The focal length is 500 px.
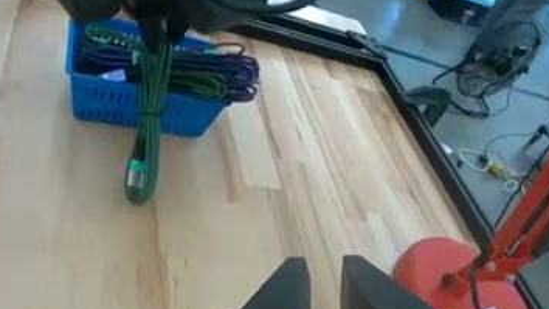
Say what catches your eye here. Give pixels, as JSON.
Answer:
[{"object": "bundled green braided cable", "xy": [148, 111]}]

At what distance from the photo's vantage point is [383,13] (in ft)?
13.15

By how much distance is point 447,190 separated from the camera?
0.66m

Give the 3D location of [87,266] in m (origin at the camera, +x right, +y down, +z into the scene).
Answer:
(-0.138, 0.083, 0.368)

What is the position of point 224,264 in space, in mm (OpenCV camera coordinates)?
(-42, 93, 420)

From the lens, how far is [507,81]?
334.0 centimetres

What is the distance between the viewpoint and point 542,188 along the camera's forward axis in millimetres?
390

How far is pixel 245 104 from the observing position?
615 mm

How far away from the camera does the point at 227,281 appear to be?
40.8 centimetres

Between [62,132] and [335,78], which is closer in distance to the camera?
[62,132]

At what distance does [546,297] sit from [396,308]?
2.35m

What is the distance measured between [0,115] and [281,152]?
0.28 meters

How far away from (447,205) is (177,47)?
1.254ft

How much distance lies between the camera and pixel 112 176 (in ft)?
1.45

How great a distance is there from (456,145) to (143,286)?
271.1 centimetres

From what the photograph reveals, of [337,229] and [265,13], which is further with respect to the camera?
[337,229]

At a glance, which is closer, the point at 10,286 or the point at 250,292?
the point at 10,286

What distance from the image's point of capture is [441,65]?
3652 millimetres
